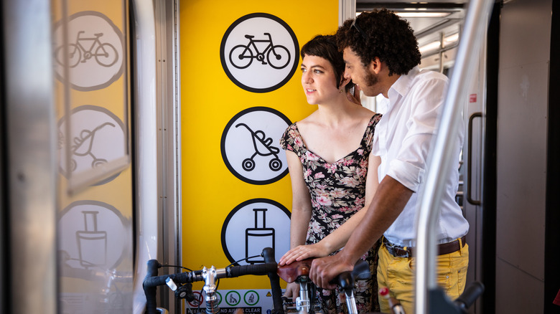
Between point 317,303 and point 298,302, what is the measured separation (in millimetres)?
184

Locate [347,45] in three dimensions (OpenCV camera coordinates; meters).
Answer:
(0.29, -0.48, 2.05)

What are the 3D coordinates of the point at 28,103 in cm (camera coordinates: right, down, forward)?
(-35, -7, 65)

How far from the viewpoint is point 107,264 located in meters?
1.13

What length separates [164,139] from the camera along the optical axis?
8.45ft

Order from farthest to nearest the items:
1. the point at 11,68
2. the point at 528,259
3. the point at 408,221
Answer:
the point at 528,259, the point at 408,221, the point at 11,68

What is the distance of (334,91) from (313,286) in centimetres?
109

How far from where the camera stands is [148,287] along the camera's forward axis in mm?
1593

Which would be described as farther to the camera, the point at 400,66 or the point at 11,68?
the point at 400,66

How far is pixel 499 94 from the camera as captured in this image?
11.8ft

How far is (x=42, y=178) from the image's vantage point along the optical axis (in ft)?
2.18

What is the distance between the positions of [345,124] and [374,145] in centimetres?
29

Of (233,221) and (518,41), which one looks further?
(518,41)

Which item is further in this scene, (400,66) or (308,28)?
(308,28)

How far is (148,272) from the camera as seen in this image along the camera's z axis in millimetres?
1656

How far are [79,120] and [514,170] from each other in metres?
3.28

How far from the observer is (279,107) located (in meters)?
2.69

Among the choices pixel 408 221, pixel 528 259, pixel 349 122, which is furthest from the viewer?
pixel 528 259

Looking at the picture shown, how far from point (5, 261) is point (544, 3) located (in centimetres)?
342

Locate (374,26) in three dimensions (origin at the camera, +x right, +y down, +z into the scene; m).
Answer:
(0.39, -0.54, 1.97)

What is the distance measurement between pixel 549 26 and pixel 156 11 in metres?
2.44

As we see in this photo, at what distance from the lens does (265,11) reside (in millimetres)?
2637

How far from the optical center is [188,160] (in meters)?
2.67
